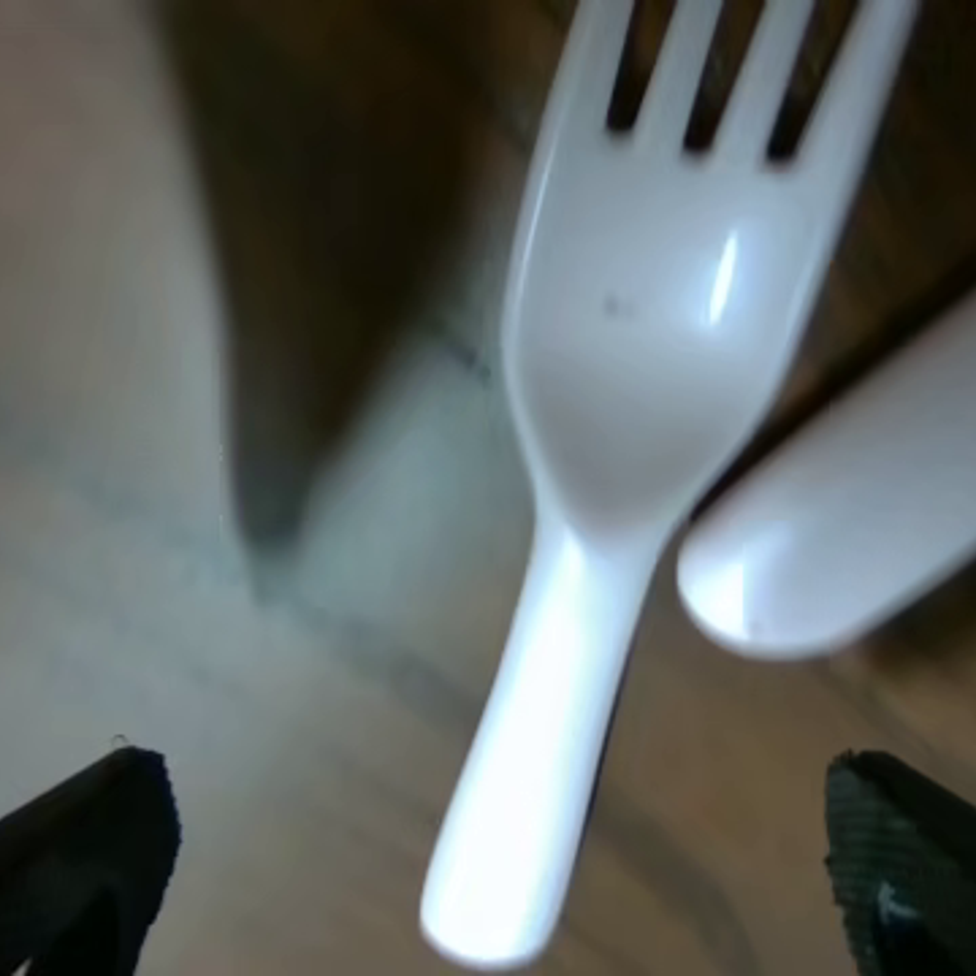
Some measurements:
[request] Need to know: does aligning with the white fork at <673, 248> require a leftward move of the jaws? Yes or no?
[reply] no
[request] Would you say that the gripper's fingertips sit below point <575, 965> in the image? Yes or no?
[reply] no
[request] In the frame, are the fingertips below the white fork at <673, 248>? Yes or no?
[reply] yes
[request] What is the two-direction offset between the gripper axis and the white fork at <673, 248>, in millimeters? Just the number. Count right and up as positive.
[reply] (17, 57)
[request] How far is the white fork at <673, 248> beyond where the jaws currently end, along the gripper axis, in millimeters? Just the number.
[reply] 7
